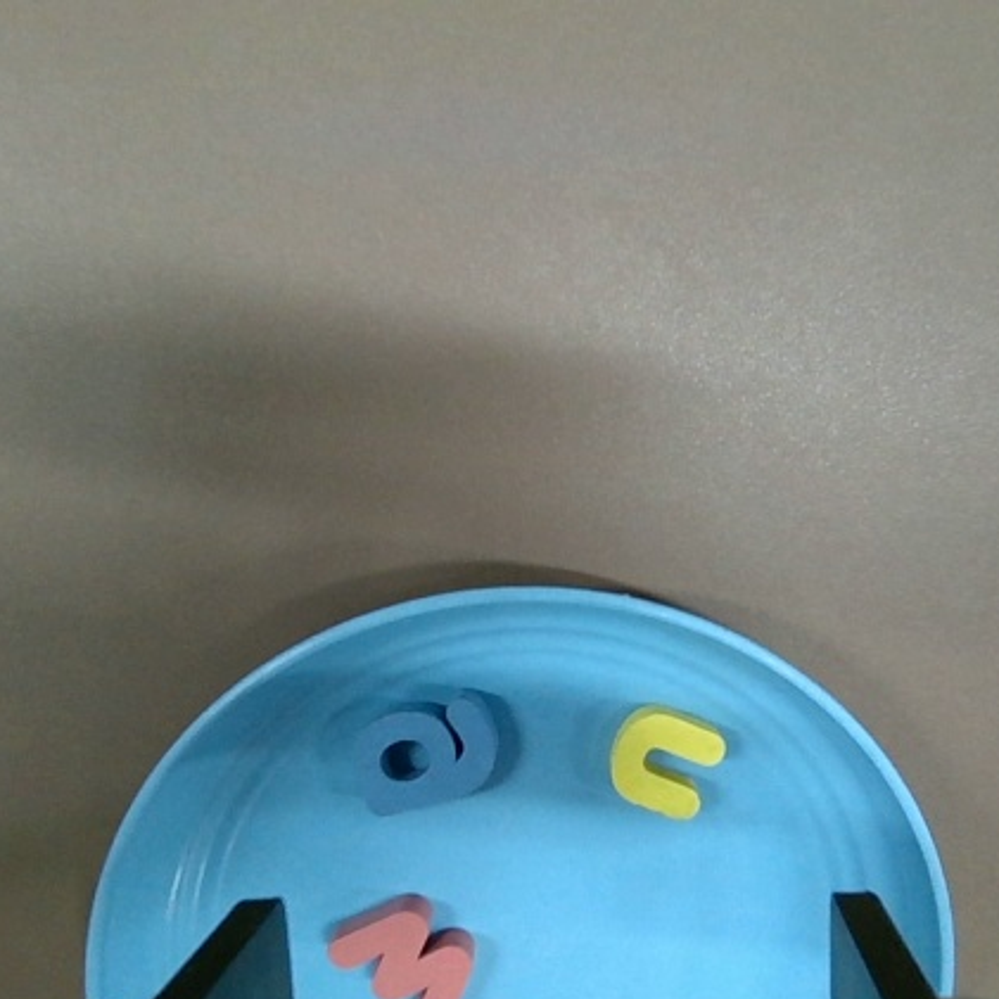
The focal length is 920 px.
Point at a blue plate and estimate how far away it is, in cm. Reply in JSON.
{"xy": [646, 997], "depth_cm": 23.1}
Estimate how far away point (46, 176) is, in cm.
18.9
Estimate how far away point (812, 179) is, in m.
0.197
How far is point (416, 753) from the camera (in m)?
0.212
